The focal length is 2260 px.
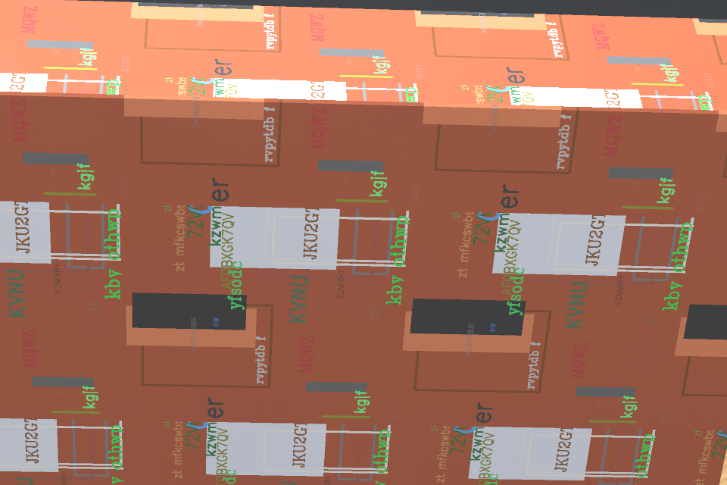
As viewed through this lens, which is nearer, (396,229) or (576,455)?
(396,229)

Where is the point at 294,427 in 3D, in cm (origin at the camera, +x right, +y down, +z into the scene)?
(-2.3, 6.1, 74.2)

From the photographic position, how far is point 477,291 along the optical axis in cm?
71.0

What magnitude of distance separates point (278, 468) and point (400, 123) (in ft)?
0.474

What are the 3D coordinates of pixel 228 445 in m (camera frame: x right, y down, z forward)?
(-0.045, 0.067, 0.746)

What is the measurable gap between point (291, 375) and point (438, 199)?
0.273 feet

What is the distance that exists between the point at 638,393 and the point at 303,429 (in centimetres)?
11.1

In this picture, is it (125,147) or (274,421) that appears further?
(274,421)

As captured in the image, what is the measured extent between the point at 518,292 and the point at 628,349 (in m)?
0.044

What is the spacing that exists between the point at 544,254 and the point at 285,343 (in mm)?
88

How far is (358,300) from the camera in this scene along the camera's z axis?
710 mm

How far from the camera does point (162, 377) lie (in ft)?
2.385

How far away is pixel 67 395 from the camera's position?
0.730m

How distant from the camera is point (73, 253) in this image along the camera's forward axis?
0.695 metres

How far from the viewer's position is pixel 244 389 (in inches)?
28.80

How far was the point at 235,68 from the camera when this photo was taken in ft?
2.215

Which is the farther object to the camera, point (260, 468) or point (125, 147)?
point (260, 468)

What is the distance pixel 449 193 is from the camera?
68.6 cm

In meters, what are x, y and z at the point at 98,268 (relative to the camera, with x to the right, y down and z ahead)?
(-0.082, 0.008, 0.699)

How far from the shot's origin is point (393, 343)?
28.42 inches

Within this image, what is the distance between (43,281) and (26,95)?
6.9 cm
